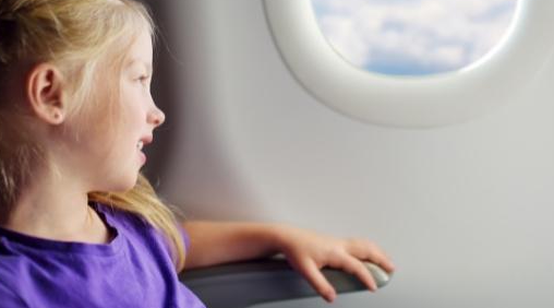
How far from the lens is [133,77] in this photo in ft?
3.53

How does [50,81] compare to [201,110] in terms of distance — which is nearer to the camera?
[50,81]

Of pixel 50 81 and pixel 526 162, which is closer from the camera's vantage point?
pixel 50 81

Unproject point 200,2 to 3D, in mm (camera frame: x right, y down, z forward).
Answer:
(-122, -239, 1414)

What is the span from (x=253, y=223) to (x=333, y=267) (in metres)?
0.15

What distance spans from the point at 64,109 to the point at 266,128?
50 centimetres

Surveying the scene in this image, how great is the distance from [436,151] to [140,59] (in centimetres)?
57

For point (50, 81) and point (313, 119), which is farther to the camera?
point (313, 119)

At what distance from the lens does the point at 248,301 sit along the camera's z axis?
1.33 metres

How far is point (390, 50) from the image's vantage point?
146cm

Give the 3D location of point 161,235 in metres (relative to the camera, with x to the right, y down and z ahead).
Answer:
(-0.17, 0.12, 1.28)

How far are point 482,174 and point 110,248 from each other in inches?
25.8

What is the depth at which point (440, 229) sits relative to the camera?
4.88 ft

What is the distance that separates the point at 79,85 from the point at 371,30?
60cm

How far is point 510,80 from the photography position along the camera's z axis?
1401 millimetres

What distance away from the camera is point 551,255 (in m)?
1.48

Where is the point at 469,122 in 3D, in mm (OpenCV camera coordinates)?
(306, -50, 1432)

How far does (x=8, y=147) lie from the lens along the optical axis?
1.04 m

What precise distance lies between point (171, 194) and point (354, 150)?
316mm

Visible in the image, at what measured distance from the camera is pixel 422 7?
4.81 ft

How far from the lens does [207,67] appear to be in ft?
4.73
